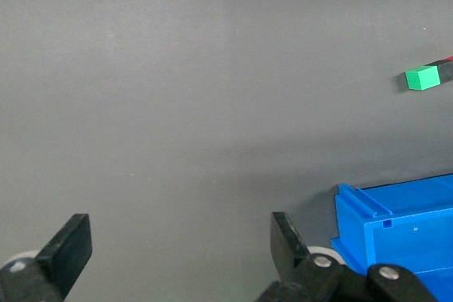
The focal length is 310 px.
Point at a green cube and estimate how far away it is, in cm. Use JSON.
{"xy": [422, 78], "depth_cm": 54.4}
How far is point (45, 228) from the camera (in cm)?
61.9
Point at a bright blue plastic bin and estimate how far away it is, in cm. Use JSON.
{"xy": [416, 233], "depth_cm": 62.0}
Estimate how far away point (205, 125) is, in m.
0.591
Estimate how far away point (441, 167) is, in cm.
60.8
